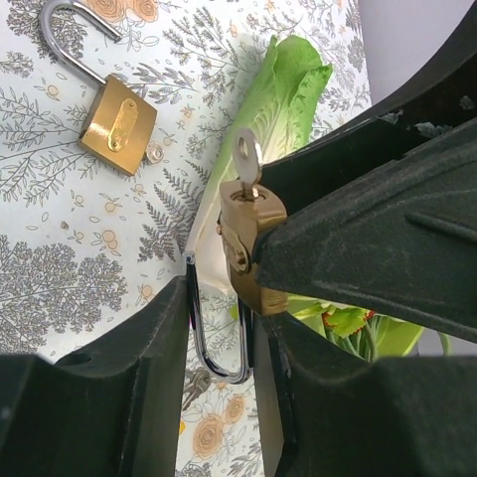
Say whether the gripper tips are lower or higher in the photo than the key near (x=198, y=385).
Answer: Higher
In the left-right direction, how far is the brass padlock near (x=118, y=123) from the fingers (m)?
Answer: Left by 0.082m
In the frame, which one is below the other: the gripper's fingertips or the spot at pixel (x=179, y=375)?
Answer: The spot at pixel (x=179, y=375)
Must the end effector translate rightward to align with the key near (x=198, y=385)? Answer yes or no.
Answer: No
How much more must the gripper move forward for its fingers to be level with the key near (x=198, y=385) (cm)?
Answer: 5.2cm
